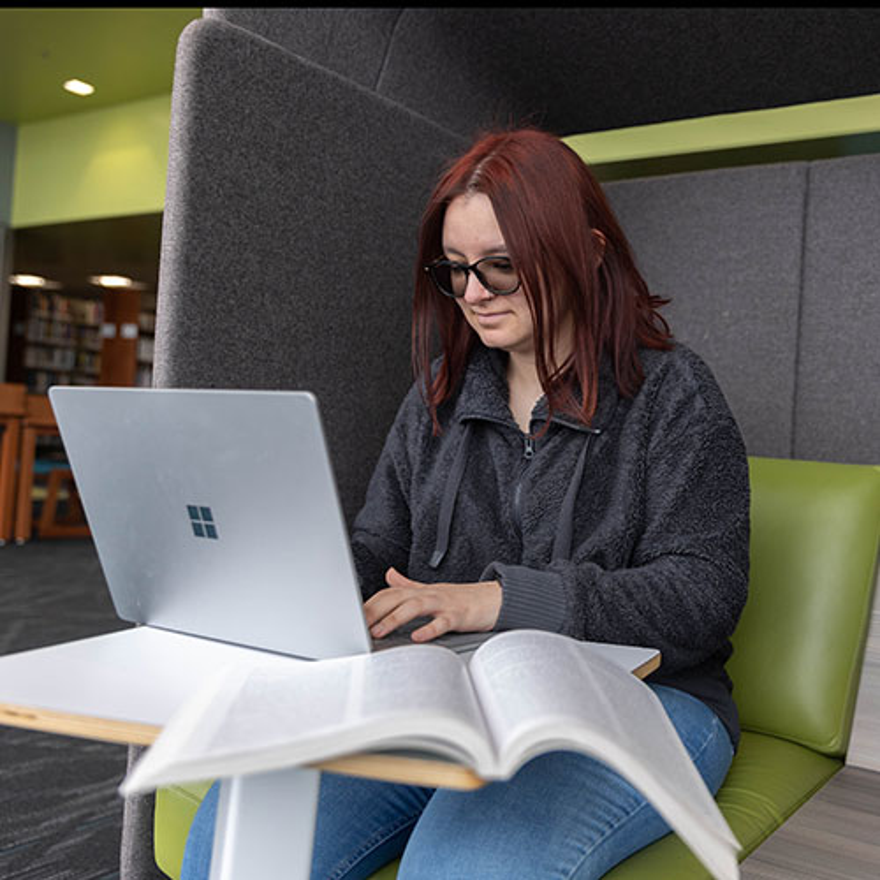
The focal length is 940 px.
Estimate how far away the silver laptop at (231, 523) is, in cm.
69.2
